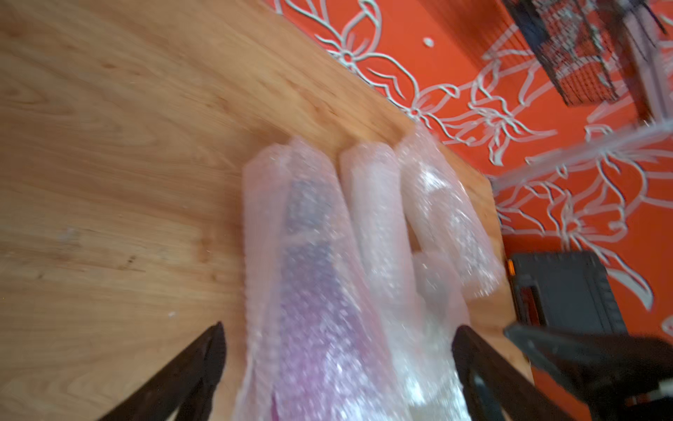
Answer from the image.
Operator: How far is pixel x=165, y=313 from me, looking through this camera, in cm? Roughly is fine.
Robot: Around 22 centimetres.
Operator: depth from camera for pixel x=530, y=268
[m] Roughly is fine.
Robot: The camera is 0.63 metres from pixel x=530, y=268.
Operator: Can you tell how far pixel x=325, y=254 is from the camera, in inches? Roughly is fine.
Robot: Its depth is about 9 inches.
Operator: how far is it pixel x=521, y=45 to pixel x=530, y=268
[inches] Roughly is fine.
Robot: Close to 20 inches.
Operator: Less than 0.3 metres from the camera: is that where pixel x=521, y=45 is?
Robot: nope
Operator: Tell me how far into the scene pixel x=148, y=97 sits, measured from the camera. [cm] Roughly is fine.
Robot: Estimated at 27 centimetres.
